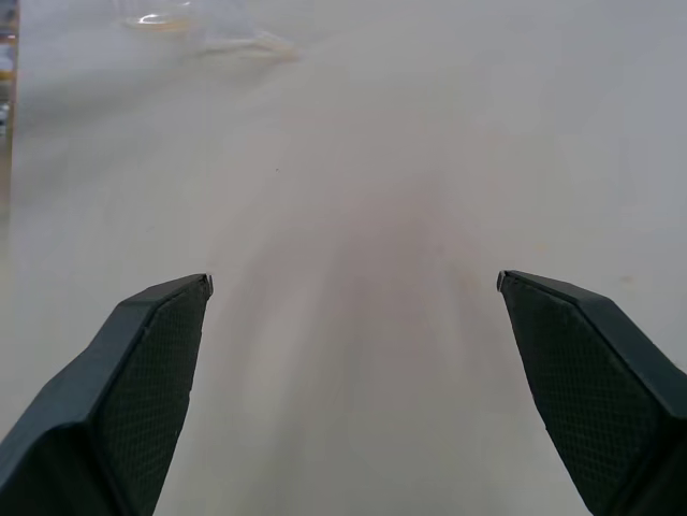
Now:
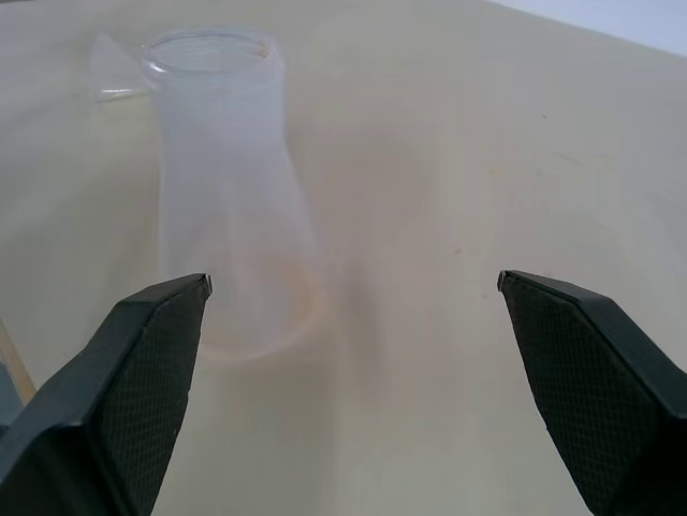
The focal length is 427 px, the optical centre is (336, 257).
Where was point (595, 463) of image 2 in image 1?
on the gripper
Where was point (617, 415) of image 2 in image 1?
on the gripper
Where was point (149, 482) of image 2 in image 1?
on the gripper
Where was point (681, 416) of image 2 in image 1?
on the gripper
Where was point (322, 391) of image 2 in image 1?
[349, 452]
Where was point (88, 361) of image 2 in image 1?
on the gripper
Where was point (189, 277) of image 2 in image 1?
on the gripper
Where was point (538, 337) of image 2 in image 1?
on the gripper
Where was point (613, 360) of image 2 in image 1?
on the gripper
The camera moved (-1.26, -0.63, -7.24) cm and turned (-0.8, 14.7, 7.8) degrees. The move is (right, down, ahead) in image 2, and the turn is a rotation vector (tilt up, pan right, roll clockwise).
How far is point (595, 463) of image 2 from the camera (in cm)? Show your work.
Match in image 1: it moves with the camera, so can't triangulate
Estimated depth ≈ 6.7 cm
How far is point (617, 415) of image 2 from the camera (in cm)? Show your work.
Match in image 1: it moves with the camera, so can't triangulate
Estimated depth ≈ 6.2 cm
